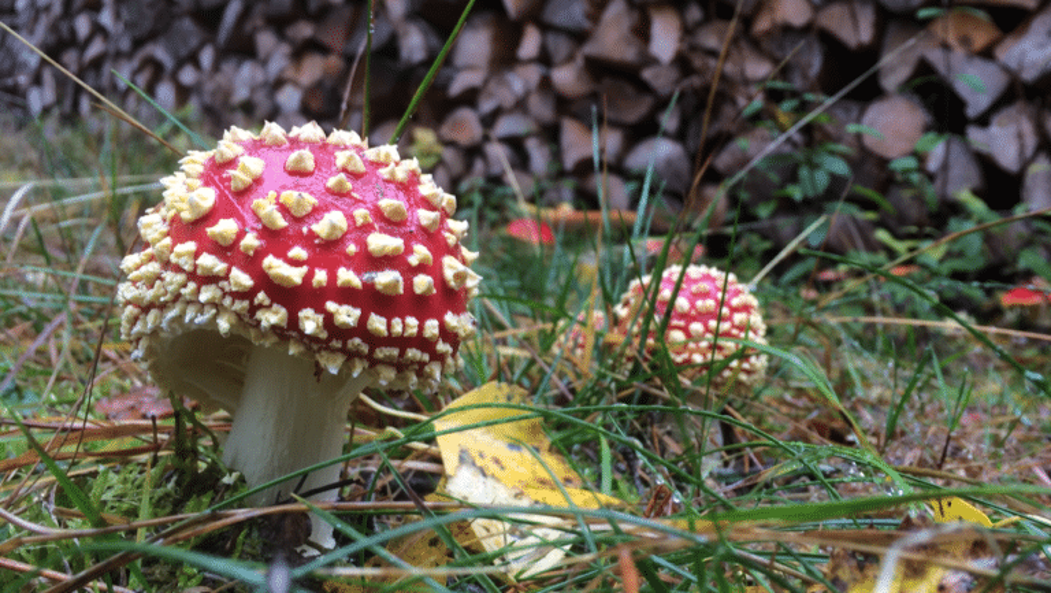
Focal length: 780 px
How wide is the white mushroom stem, for grasping purposes? Measure in centimeters. The white mushroom stem: about 3.0 centimeters.
Is the width of the large fly agaric mushroom at (x=296, y=292) above 3 centimeters? Reply YES or NO. YES
Which is farther away in this picture, the fallen leaf on grass at (x=511, y=475) or the large fly agaric mushroom at (x=296, y=292)? The more distant is the fallen leaf on grass.
